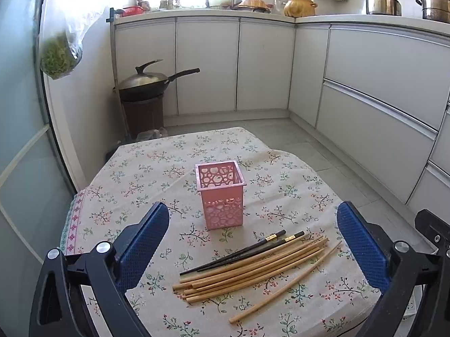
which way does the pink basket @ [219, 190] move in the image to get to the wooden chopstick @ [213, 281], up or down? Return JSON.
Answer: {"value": "down"}
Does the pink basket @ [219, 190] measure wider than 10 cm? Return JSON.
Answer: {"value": false}
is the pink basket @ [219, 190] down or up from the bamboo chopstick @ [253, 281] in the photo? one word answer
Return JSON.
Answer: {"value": "up"}
